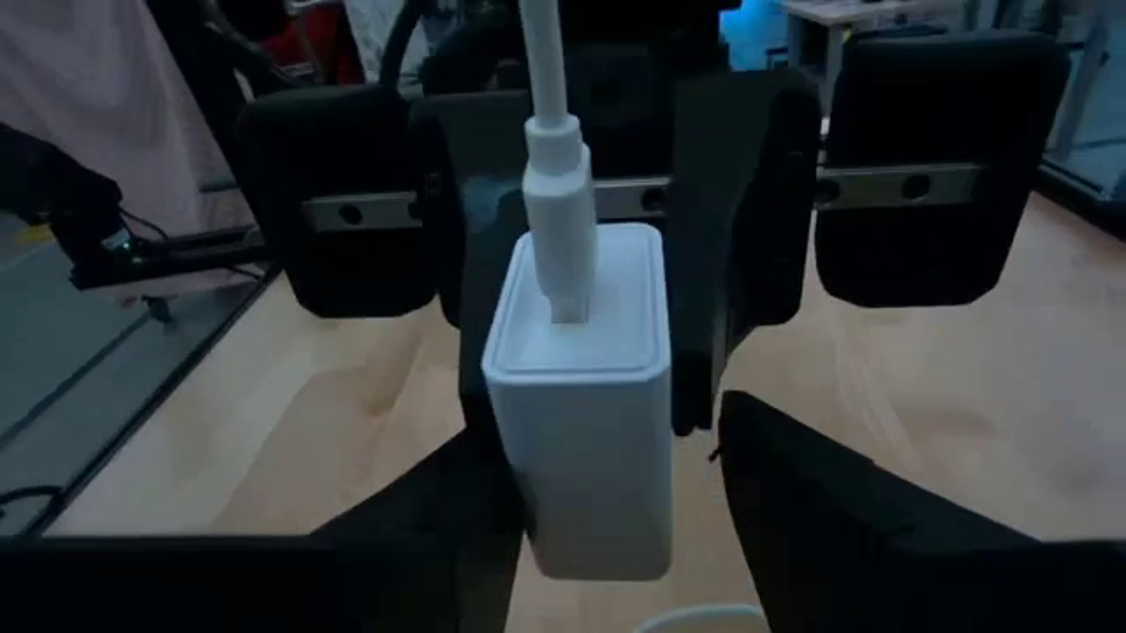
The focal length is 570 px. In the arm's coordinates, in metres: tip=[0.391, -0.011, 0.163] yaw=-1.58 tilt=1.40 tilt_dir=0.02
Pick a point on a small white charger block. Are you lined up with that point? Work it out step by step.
Small white charger block: pixel (583, 422)
Where the gripper would land if lowered straight down: below the picture
Gap right in the picture ≈ -0.005 m
Gap up in the picture ≈ -0.028 m (as if seen from straight overhead; perspective puts the point's pixel above the landing spot)
Picture right, in the arm's axes = (cos(yaw), sin(yaw)) = (cos(-1.58), sin(-1.58)) = (-0.009, -1.000)
Picture up, in the arm's axes = (-sin(yaw), cos(yaw)) = (1.000, -0.009)
Move = gap right · picture right + gap up · picture up = -0.005 · (-0.009, -1.000) + (-0.028) · (1.000, -0.009) = (-0.028, 0.005) m
New position = tip + move = (0.391, -0.011) + (-0.028, 0.005) = (0.363, -0.006) m
Length of the move = √((-0.028)² + 0.005²) = 0.028 m
Lined up (within 0.02 m)? 0.028 ≥ 0.02, so no
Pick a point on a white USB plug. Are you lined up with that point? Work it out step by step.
White USB plug: pixel (560, 229)
Where the gripper would land if lowered straight down: below the picture
Gap right in the picture ≈ -0.004 m
Gap up in the picture ≈ -0.019 m (as if seen from straight overhead; perspective puts the point's pixel above the landing spot)
Picture right, in the arm's axes = (cos(yaw), sin(yaw)) = (cos(-1.58), sin(-1.58)) = (-0.009, -1.000)
Picture up, in the arm's axes = (-sin(yaw), cos(yaw)) = (1.000, -0.009)
Move = gap right · picture right + gap up · picture up = -0.004 · (-0.009, -1.000) + (-0.019) · (1.000, -0.009) = (-0.019, 0.004) m
New position = tip + move = (0.391, -0.011) + (-0.019, 0.004) = (0.372, -0.007) m
Length of the move = √((-0.019)² + 0.004²) = 0.019 m
Lined up (within 0.02 m)? 0.019 < 0.02, so yes
